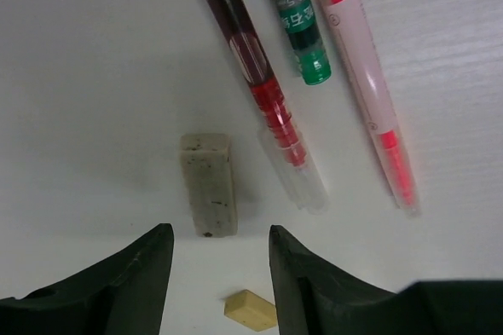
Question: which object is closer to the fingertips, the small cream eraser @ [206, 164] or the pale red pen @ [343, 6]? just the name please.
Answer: The small cream eraser.

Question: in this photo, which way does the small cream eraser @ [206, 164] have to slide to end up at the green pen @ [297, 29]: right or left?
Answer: Right.

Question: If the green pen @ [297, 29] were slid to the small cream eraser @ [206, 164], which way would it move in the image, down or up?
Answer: Down.

